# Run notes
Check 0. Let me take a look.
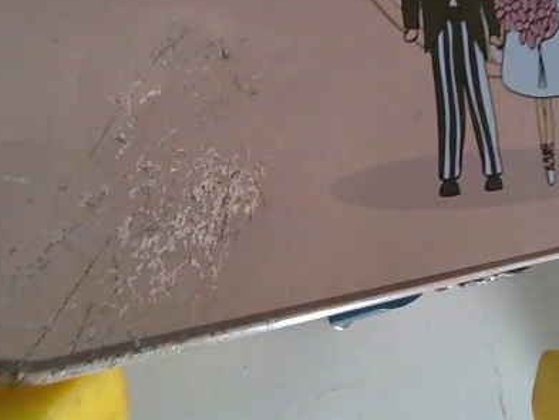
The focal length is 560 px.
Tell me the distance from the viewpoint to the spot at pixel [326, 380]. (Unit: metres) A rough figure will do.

Its depth is about 0.20 m.

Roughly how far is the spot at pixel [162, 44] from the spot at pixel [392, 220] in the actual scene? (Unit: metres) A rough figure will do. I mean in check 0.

Roughly 0.05 m.

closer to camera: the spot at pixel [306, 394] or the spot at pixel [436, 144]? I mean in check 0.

The spot at pixel [436, 144], I think.

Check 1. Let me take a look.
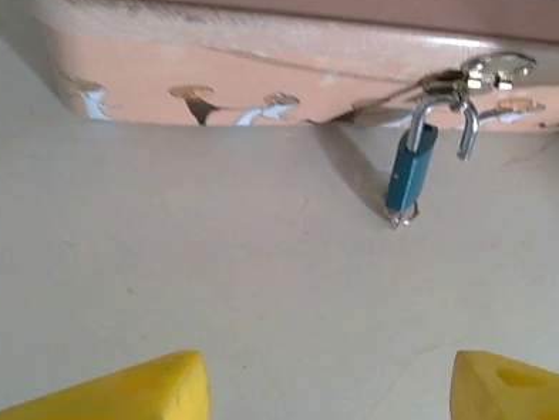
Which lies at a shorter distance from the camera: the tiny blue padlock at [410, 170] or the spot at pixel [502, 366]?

Pretty sure it's the spot at pixel [502, 366].

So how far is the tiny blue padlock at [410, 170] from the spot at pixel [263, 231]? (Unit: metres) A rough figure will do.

Somewhere around 0.06 m.

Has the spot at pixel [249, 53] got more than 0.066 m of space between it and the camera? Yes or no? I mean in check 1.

yes

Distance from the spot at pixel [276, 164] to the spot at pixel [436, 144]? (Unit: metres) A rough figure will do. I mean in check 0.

I get 0.04 m.

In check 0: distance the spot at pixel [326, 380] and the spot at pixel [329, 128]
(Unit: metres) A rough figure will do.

My estimate is 0.13 m.

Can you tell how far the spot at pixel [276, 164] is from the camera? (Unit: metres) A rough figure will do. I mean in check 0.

Somewhere near 0.09 m.

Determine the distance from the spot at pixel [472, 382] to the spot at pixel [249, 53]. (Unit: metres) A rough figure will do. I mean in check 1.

Roughly 0.10 m.

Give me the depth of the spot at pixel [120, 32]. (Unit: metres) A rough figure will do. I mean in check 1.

That's 0.12 m.

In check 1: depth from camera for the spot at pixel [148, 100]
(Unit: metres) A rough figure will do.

Its depth is about 0.17 m.

